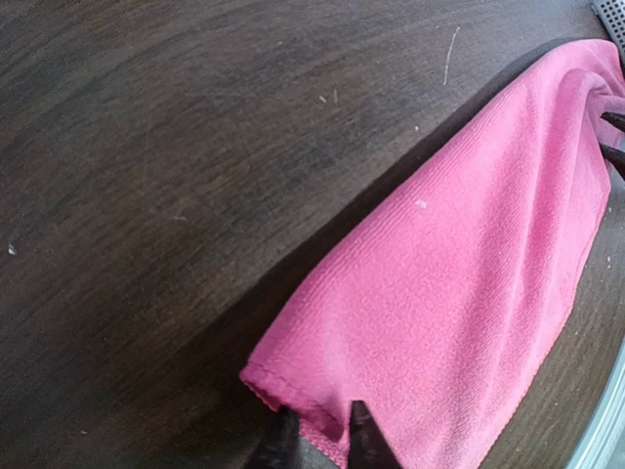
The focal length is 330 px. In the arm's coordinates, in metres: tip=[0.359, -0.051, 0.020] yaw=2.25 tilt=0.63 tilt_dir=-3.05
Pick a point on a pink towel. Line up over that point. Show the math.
Pink towel: pixel (431, 318)
Going straight down, the gripper lands at: (320, 411)
Gap right in the image ≈ 0.049 m
Gap up in the image ≈ 0.027 m
Image right, in the arm's axes = (cos(yaw), sin(yaw)) = (cos(2.25), sin(2.25)) = (-0.628, 0.778)
Image up, in the arm's axes = (-sin(yaw), cos(yaw)) = (-0.778, -0.628)
Move = gap right × image right + gap up × image up = 0.049 × (-0.628, 0.778) + 0.027 × (-0.778, -0.628) = (-0.052, 0.021) m
New position = tip + move = (0.359, -0.051) + (-0.052, 0.021) = (0.307, -0.030) m
Distance to move = √((-0.052)² + 0.021²) = 0.056 m
Lined up already (within 0.02 m)? 0.056 ≥ 0.02, so no
